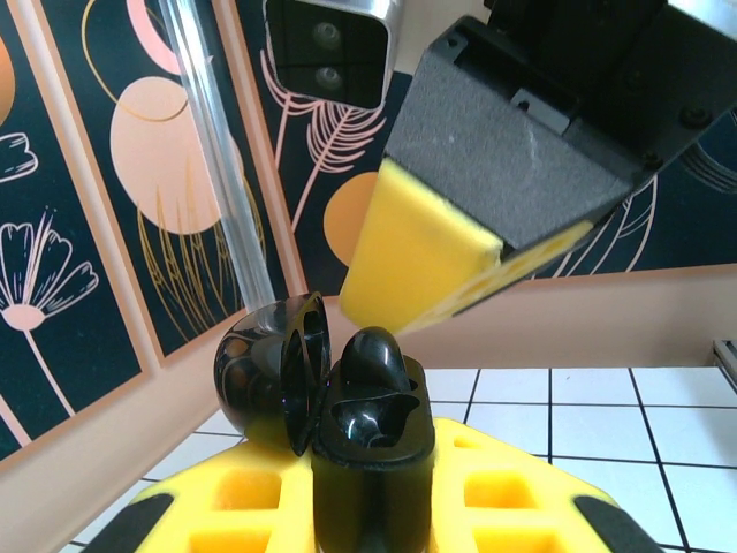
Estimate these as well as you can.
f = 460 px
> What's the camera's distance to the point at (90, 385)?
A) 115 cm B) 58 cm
B)
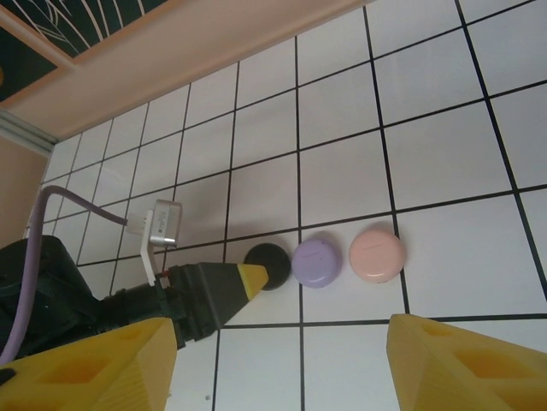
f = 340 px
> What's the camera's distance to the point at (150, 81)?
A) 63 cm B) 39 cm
A)
